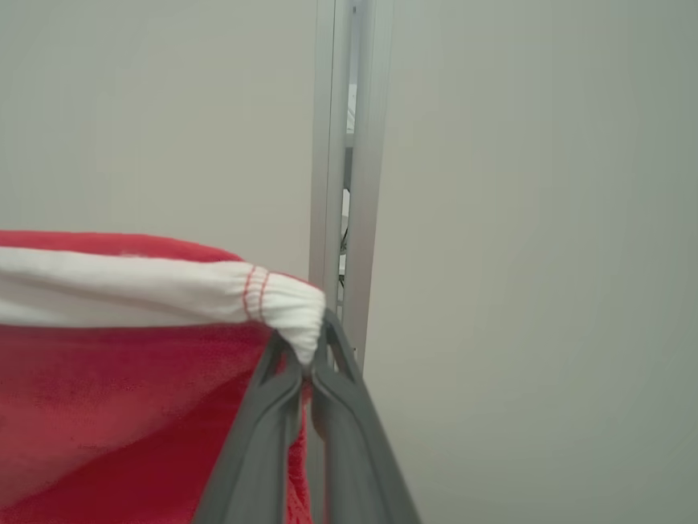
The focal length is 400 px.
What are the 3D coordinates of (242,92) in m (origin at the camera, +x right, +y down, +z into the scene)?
(-0.124, -0.195, 0.457)

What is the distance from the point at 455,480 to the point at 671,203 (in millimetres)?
391

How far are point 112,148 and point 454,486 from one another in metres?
0.632

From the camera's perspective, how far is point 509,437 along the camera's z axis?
48.4 cm

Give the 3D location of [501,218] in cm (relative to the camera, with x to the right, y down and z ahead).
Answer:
(16.2, -4.6, 44.8)

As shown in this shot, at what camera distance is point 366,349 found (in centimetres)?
50.6

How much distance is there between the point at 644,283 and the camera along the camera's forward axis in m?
0.429

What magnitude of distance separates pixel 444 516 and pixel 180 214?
536 mm

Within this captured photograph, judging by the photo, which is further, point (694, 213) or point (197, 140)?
point (197, 140)

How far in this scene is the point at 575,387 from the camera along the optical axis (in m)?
0.459

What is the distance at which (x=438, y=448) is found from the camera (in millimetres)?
506

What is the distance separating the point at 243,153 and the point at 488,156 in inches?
10.87

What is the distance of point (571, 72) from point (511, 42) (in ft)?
0.209

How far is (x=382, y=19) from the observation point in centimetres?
41.7

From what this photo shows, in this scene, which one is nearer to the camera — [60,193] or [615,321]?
[615,321]

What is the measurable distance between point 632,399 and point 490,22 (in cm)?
41.9

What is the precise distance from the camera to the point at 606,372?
450 millimetres

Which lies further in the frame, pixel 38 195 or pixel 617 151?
pixel 38 195

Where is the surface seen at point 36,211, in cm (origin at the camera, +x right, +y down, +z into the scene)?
(-45.0, -7.4, 52.1)

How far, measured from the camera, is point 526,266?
0.451 m

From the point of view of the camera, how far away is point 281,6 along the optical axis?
1.392ft
